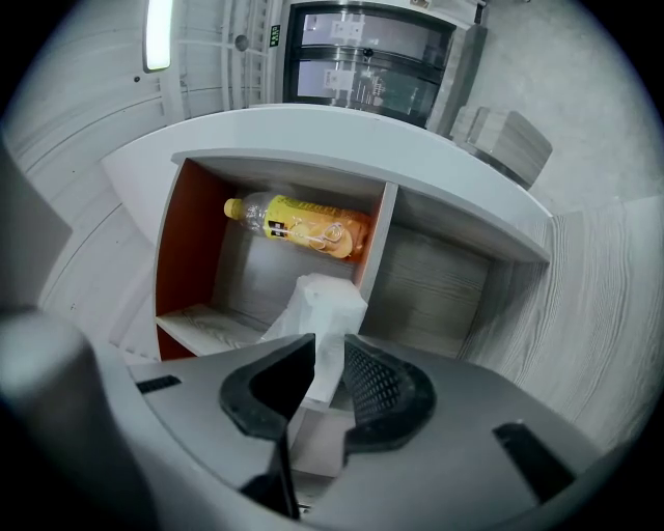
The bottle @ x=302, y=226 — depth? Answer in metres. 0.179 metres.
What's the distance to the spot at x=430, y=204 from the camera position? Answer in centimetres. 13.9 centimetres.
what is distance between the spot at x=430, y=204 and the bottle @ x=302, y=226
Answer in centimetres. 14.1 centimetres.
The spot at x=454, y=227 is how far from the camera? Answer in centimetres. 17.0 centimetres.
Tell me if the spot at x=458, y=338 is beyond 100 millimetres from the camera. Yes.
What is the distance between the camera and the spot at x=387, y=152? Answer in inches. 8.4 inches.
